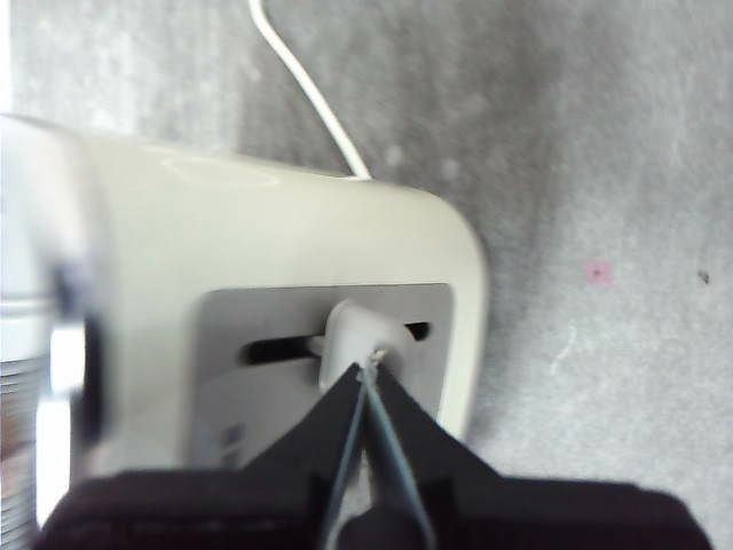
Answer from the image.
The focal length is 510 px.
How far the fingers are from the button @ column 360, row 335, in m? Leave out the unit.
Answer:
0.013
